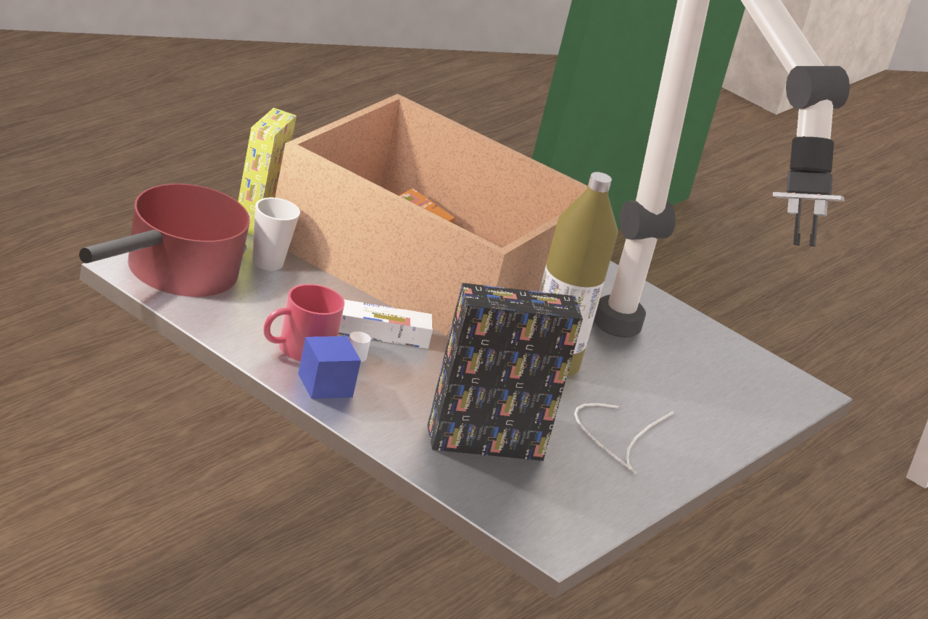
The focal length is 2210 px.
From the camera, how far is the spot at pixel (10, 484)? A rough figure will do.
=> Approximately 3.9m.
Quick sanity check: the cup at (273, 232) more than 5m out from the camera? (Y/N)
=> N.
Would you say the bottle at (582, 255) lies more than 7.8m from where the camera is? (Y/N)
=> N.
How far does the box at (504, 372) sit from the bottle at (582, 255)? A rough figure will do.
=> Approximately 0.3m.
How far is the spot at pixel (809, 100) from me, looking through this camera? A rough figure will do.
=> Approximately 3.0m.
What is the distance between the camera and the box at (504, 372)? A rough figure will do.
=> Approximately 3.0m.
